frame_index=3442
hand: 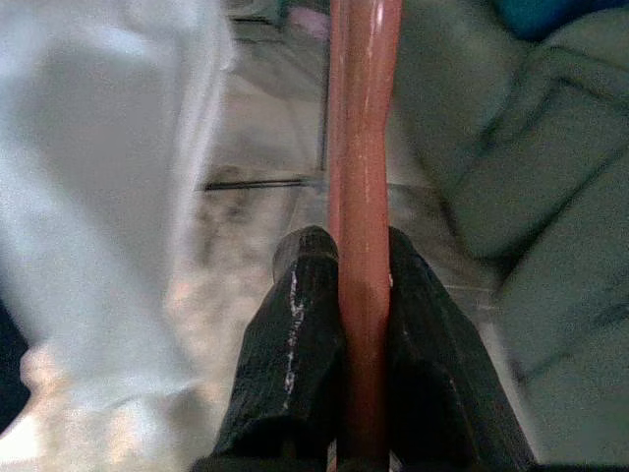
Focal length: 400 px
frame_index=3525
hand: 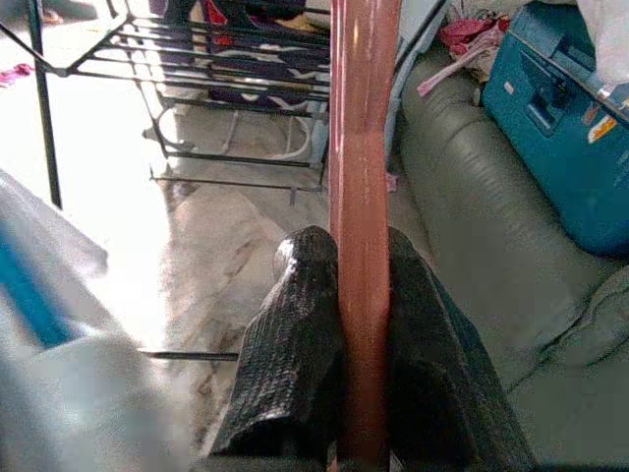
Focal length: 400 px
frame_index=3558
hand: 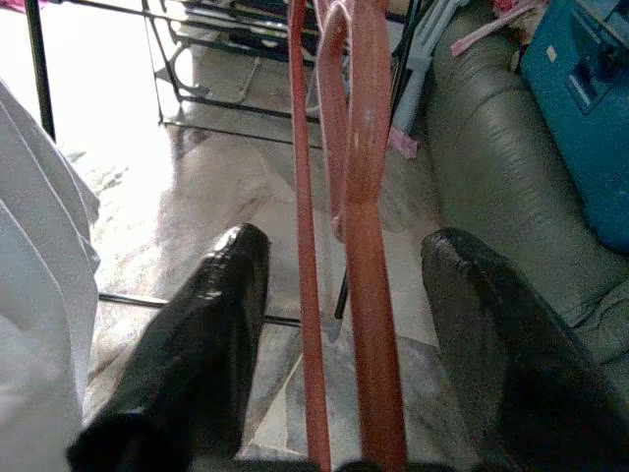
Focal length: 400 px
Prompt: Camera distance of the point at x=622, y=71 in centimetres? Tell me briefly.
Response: The point at x=622, y=71 is at a depth of 55.8 cm.

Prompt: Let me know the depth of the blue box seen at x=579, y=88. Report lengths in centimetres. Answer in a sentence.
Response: Relative to the camera, the blue box seen at x=579, y=88 sits at a depth of 64.7 cm.

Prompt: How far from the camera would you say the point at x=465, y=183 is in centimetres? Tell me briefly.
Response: The scene depth at the point at x=465, y=183 is 85.3 cm.

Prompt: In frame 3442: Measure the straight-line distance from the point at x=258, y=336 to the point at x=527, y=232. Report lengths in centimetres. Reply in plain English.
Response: Straight-line distance, the point at x=258, y=336 to the point at x=527, y=232: 81.1 cm.

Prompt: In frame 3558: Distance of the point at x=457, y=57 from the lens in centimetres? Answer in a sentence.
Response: As far as I can tell, the point at x=457, y=57 is 100.2 cm from the camera.

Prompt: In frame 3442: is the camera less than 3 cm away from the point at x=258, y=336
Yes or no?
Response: no

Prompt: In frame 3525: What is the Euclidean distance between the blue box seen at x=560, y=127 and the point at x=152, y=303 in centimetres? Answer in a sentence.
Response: The segment joining the blue box seen at x=560, y=127 and the point at x=152, y=303 has a length of 89.2 cm.

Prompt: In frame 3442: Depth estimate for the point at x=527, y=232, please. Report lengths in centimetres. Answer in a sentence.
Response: Measured from the camera, the point at x=527, y=232 is 75.6 cm away.

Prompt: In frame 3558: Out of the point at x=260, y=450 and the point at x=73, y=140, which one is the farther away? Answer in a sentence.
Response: As for the point at x=260, y=450 and the point at x=73, y=140, the farther away is the point at x=73, y=140.

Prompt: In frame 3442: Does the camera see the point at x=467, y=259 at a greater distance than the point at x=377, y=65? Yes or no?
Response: yes

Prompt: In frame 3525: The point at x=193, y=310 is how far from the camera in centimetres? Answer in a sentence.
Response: The z-distance from the camera to the point at x=193, y=310 is 92.1 cm.

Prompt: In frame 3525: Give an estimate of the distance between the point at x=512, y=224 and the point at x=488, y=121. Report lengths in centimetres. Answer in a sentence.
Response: The direct distance between the point at x=512, y=224 and the point at x=488, y=121 works out to 30.3 cm.

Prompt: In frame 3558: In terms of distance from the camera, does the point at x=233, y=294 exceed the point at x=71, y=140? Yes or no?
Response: no

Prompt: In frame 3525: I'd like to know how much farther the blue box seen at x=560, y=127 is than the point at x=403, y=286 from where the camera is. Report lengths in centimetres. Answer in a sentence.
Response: The extra depth of the blue box seen at x=560, y=127 over the point at x=403, y=286 is 60.1 cm.

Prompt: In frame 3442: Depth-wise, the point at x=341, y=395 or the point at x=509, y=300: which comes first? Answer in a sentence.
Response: Of the point at x=341, y=395 and the point at x=509, y=300, the camera is closer to the point at x=341, y=395.

